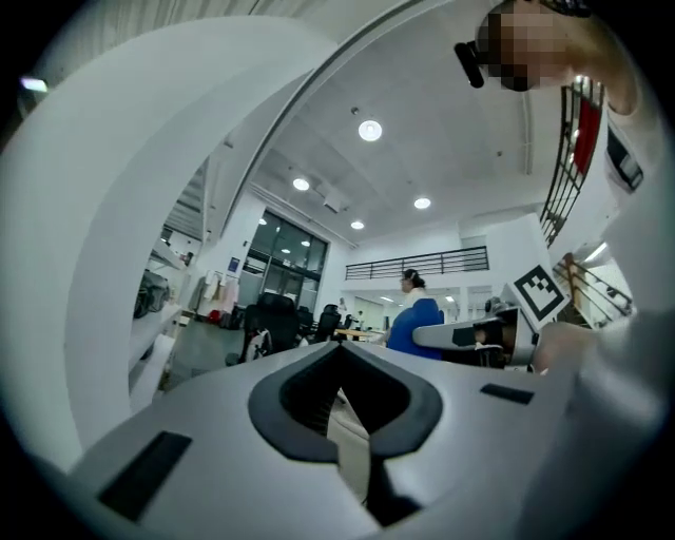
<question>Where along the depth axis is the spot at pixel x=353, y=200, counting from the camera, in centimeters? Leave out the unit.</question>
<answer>632.1</answer>
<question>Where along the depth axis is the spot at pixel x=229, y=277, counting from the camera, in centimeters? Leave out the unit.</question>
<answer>439.5</answer>
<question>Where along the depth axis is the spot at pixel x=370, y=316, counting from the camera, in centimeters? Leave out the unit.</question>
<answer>847.8</answer>
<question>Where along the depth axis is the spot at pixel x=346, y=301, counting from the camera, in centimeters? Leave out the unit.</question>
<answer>750.4</answer>
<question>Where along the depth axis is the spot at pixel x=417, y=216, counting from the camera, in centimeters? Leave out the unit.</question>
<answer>628.7</answer>
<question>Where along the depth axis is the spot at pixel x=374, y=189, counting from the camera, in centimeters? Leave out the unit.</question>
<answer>563.9</answer>
